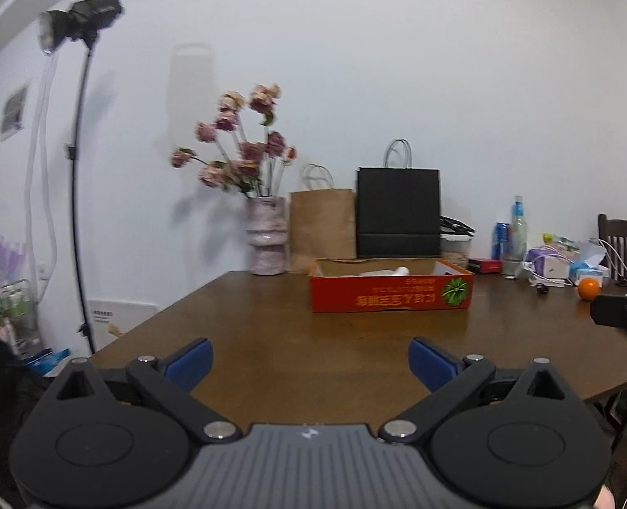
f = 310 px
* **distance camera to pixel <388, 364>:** 36cm.
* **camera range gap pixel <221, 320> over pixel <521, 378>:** 47cm.
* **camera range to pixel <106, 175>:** 106cm.
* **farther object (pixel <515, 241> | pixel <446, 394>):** Pixel <515, 241>.
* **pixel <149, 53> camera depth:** 98cm.
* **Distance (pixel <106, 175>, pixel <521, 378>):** 142cm.
